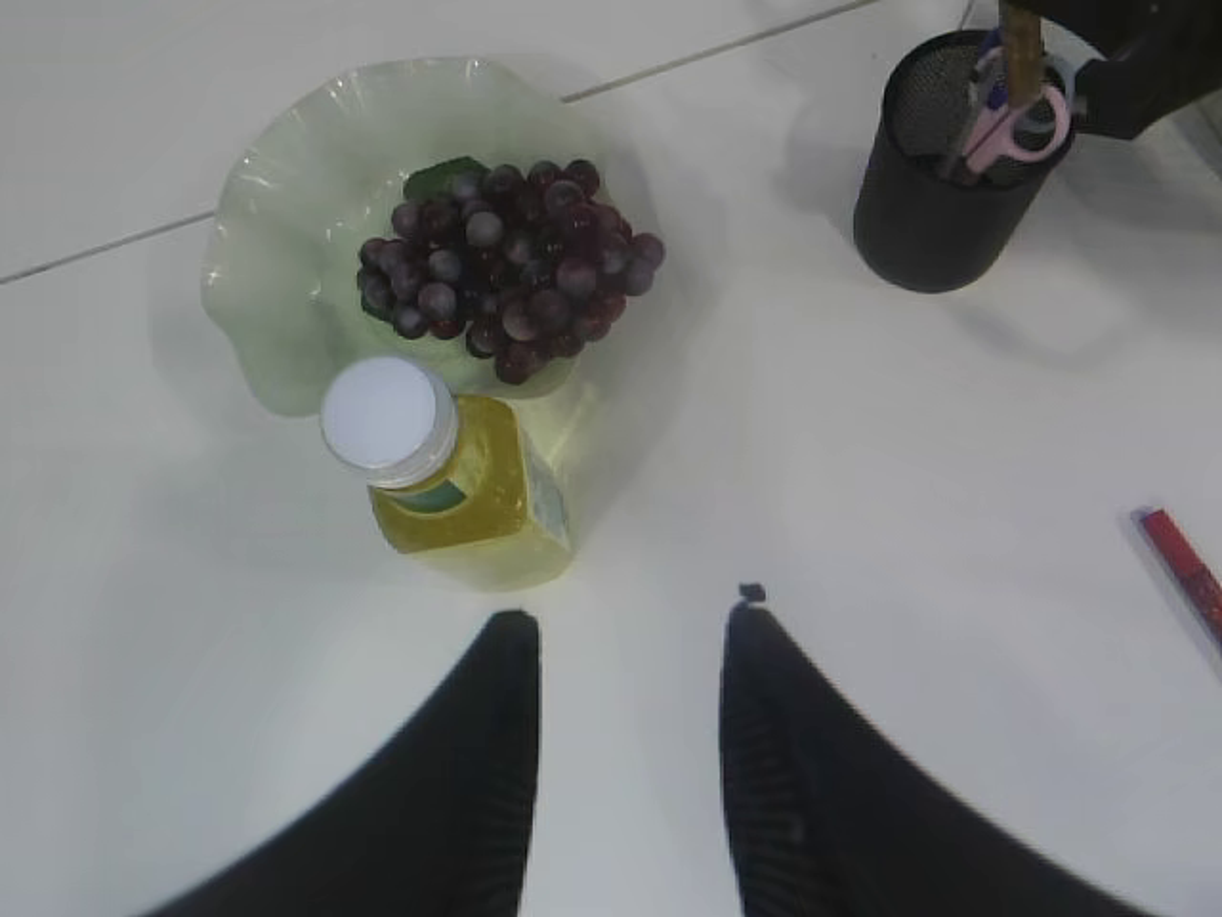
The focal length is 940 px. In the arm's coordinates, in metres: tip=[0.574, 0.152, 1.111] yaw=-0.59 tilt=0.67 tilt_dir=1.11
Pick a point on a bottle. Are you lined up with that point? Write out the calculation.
Bottle: at (449, 480)
Spot straight below the gripper: (693, 717)
Error right in the picture ≈ -0.079 m
Error up in the picture ≈ 0.076 m
Picture right, in the arm's axes = (cos(yaw), sin(yaw)) = (cos(-0.59), sin(-0.59)) = (0.831, -0.556)
Picture up, in the arm's axes = (-sin(yaw), cos(yaw)) = (0.556, 0.831)
Move = error right × picture right + error up × picture up = -0.079 × (0.831, -0.556) + 0.076 × (0.556, 0.831) = (-0.023, 0.107) m
Goal = tip + move = (0.574, 0.152) + (-0.023, 0.107) = (0.551, 0.259) m
Length of the move = √((-0.023)² + 0.107²) = 0.109 m
Lined up (within 0.02 m)? 0.109 ≥ 0.02, so no
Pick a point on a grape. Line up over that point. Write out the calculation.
Grape: at (506, 258)
Spot straight below the gripper: (693, 717)
Error right in the picture ≈ -0.086 m
Error up in the picture ≈ 0.214 m
Picture right, in the arm's axes = (cos(yaw), sin(yaw)) = (cos(-0.59), sin(-0.59)) = (0.831, -0.556)
Picture up, in the arm's axes = (-sin(yaw), cos(yaw)) = (0.556, 0.831)
Move = error right × picture right + error up × picture up = -0.086 × (0.831, -0.556) + 0.214 × (0.556, 0.831) = (0.048, 0.226) m
Goal = tip + move = (0.574, 0.152) + (0.048, 0.226) = (0.622, 0.378) m
Length of the move = √(0.048² + 0.226²) = 0.231 m
Already lined up (within 0.02 m)? 0.231 ≥ 0.02, so no
